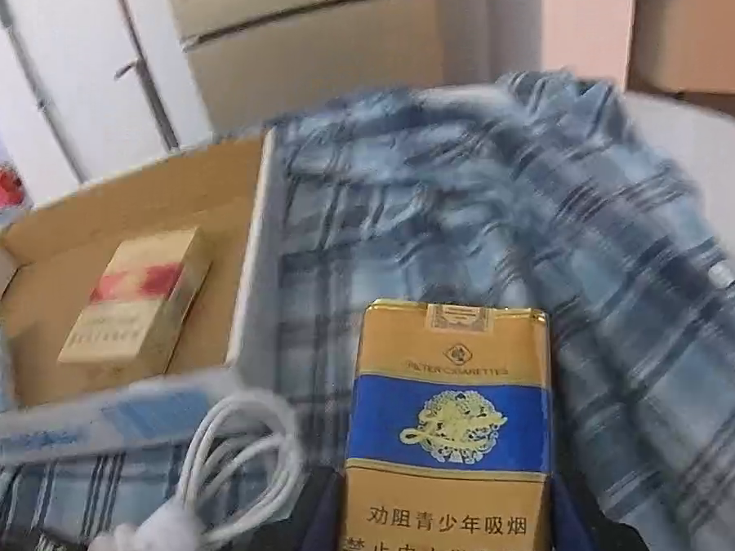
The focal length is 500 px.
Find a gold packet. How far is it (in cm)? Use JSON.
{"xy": [449, 437], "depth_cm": 12.3}
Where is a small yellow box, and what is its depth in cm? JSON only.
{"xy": [126, 330], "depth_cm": 19.4}
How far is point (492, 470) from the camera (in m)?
0.12
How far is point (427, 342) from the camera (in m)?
0.14
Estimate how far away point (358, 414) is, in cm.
12.6
